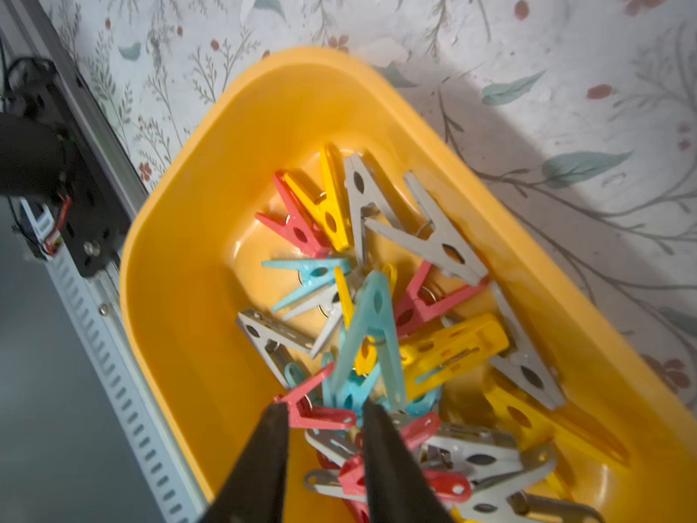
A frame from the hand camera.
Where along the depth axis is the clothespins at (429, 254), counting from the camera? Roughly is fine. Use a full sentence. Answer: The estimated depth of the clothespins at (429, 254) from the camera is 141 mm.
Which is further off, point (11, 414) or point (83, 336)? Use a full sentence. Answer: As for point (11, 414) and point (83, 336), the farther away is point (11, 414).
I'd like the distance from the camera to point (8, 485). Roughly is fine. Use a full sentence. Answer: Along the camera's viewing axis, point (8, 485) is 317 mm out.
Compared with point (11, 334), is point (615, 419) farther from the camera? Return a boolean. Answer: false
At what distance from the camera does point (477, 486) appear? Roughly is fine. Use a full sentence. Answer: Point (477, 486) is at a depth of 133 mm.
